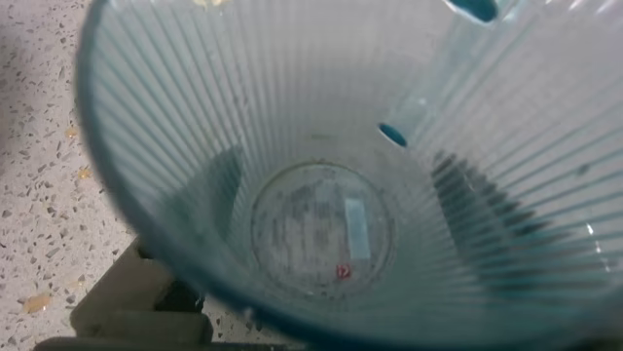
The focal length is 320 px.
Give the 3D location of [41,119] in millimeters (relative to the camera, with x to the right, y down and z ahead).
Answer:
(-133, -30, 155)

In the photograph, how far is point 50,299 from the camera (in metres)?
0.121

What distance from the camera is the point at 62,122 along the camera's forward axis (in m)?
0.155

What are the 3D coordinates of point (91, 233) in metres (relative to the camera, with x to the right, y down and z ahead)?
(-0.092, 0.023, 0.133)

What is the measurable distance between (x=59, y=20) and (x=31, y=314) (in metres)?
0.162

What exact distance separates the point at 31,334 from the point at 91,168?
0.070 metres

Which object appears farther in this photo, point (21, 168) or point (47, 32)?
point (47, 32)

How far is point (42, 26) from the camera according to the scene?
18.0 centimetres

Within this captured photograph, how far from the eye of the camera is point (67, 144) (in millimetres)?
150

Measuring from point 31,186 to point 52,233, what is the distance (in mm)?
27

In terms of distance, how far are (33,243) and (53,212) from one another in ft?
0.046

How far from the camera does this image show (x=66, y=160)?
0.147 metres

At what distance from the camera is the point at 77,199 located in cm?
13.9

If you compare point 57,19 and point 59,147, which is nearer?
point 59,147

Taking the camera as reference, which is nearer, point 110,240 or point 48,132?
point 110,240

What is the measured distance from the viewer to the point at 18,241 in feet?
0.429

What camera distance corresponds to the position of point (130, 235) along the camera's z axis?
0.132 m

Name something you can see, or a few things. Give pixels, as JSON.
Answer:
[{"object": "cup", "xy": [321, 117]}, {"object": "tiny red drop", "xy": [343, 271]}]
